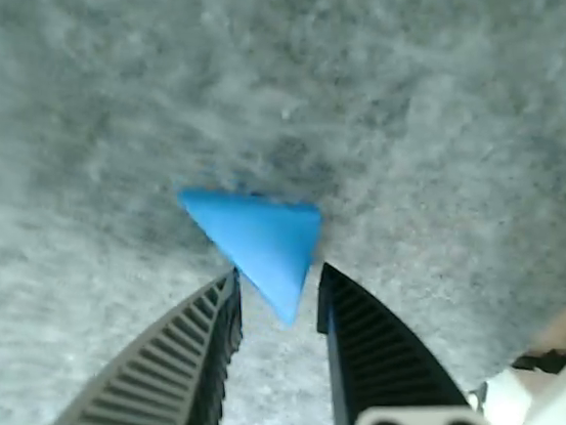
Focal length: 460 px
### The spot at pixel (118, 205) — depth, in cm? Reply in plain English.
The camera is separated from the spot at pixel (118, 205) by 11.4 centimetres.

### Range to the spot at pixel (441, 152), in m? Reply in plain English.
From where the picture was taken, the spot at pixel (441, 152) is about 0.123 metres away.

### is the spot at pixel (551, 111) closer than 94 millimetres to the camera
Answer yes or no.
No

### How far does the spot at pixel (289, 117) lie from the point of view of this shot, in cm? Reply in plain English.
The distance from the camera to the spot at pixel (289, 117) is 11.1 centimetres.

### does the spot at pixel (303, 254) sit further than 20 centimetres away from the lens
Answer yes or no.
No

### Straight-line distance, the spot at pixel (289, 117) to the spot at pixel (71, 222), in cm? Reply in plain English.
Taking depth into account, the spot at pixel (289, 117) and the spot at pixel (71, 222) are 5.9 centimetres apart.

